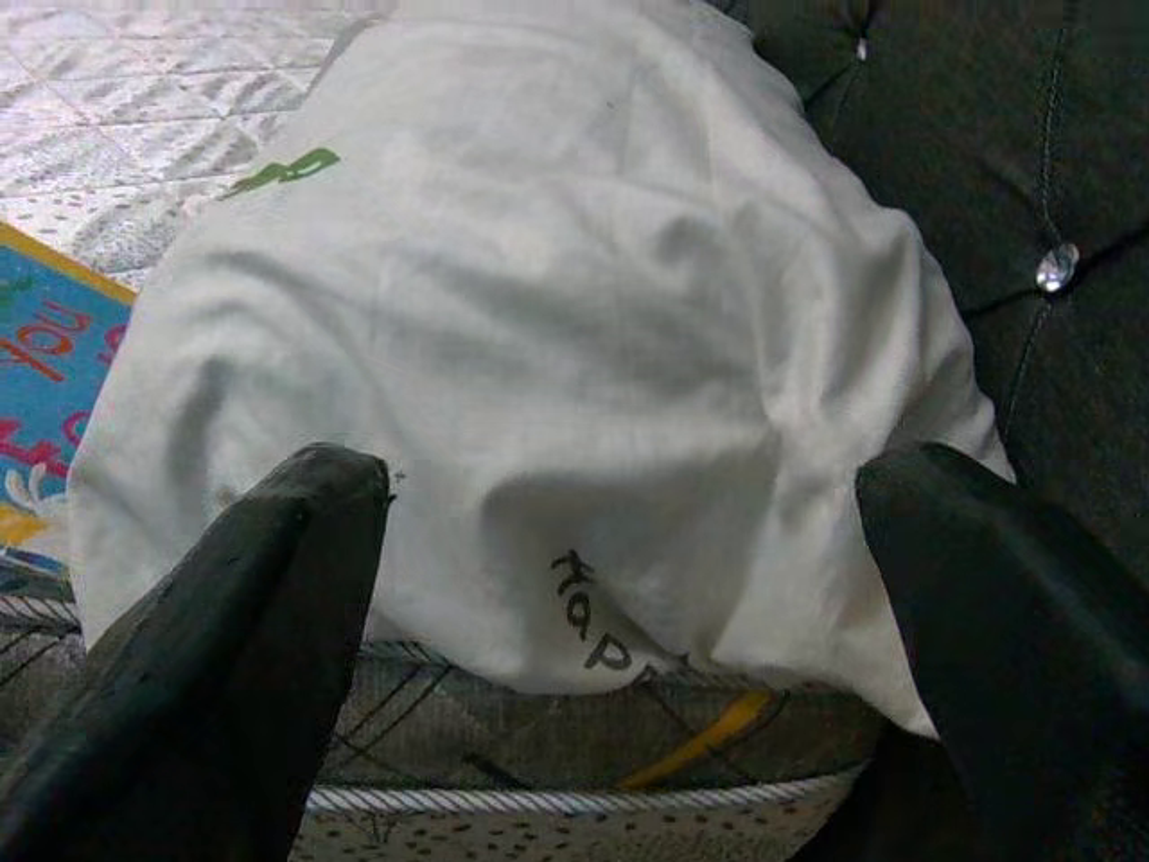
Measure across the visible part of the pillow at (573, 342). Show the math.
Actual span ≈ 29.4 cm
Endpoints: (139, 297), (975, 384)
Apparent span = √((975 - 139)² + (384 - 297)²) = 841 px
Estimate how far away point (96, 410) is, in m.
0.254
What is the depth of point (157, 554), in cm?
25.2
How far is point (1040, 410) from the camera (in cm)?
26.8
